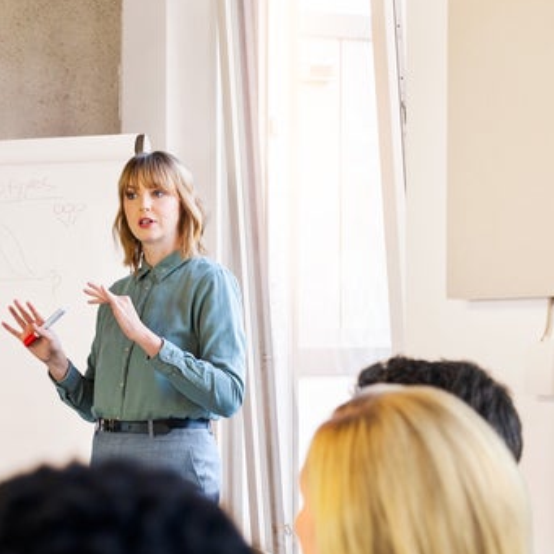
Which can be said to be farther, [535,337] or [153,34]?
[153,34]

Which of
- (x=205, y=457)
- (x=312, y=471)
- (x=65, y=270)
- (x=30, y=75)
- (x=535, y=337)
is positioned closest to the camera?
(x=312, y=471)

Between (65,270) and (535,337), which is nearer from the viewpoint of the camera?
(535,337)

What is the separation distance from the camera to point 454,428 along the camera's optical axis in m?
1.07

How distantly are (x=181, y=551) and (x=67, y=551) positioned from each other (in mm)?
42

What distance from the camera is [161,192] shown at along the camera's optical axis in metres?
3.06

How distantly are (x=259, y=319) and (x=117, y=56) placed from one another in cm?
135

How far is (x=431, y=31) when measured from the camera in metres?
2.44

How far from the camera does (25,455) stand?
3.66m

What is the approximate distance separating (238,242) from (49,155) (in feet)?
2.07

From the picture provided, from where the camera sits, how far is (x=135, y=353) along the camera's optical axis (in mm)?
2978

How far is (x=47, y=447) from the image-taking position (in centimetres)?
367

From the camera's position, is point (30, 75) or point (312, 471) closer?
point (312, 471)

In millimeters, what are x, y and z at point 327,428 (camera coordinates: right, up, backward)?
(44, -132, -1116)

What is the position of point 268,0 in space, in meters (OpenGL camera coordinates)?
(-0.03, 0.77, -3.63)

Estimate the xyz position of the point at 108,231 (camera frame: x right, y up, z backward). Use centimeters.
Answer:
(-50, 13, -373)

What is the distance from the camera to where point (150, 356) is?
286cm

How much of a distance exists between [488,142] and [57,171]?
1922mm

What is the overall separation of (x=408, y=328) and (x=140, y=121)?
79.7 inches

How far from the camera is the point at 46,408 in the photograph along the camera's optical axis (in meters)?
3.70

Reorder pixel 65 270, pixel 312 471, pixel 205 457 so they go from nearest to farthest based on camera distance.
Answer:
pixel 312 471 < pixel 205 457 < pixel 65 270

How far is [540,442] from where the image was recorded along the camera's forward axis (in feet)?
6.66

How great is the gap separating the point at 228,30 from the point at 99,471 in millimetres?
3371
